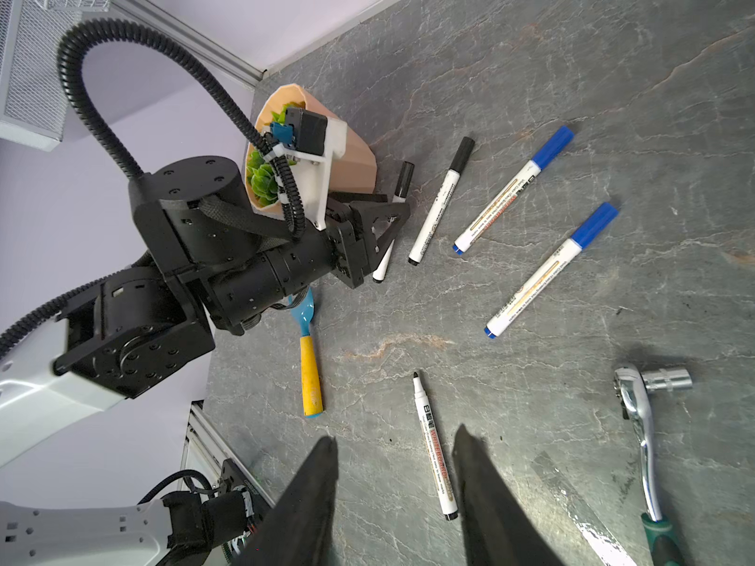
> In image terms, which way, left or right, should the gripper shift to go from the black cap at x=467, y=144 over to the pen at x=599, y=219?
right
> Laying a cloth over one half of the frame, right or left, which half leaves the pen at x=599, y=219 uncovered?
left
